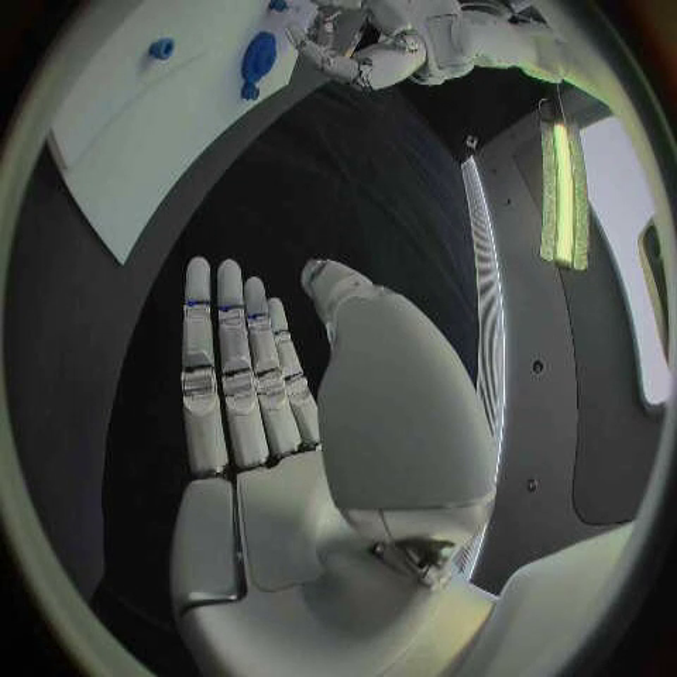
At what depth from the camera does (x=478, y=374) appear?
1.344 meters

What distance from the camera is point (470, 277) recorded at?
1.325 meters

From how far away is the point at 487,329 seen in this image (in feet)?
4.427

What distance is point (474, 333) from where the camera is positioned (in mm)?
1338
